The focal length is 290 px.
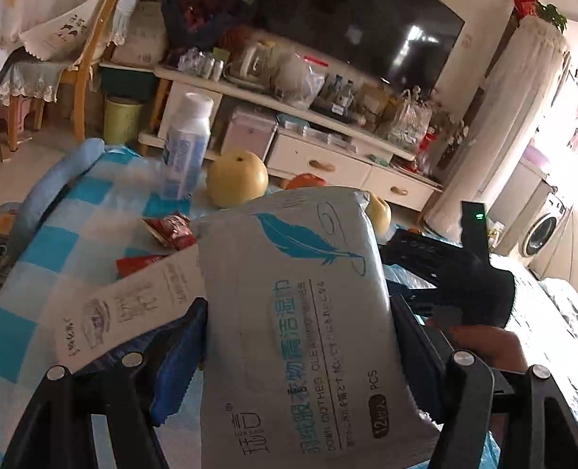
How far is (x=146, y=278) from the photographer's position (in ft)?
0.576

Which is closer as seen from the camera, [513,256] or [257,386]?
[257,386]

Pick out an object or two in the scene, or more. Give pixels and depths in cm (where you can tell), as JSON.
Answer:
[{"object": "grey wipes pack", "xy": [303, 333], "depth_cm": 9.7}, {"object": "checked counter", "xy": [42, 248]}]

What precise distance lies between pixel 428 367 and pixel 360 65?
169.8cm

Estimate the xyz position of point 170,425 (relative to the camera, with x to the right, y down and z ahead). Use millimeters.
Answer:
(-80, 128, 152)

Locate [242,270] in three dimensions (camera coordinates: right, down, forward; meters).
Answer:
(-0.018, 0.014, 0.108)

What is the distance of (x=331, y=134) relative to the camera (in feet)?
4.749

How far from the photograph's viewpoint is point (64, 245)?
0.222 metres

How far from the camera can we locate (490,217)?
2053mm

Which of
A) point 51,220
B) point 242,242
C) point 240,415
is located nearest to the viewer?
point 240,415

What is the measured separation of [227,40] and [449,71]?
1.427m

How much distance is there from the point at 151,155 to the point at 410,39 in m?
1.584

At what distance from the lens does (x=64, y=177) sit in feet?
0.927

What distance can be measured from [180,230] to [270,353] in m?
0.210

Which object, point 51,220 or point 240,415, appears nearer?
point 240,415

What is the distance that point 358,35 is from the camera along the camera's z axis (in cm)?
128.7

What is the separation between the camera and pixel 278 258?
0.357 ft

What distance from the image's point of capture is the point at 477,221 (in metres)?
0.236
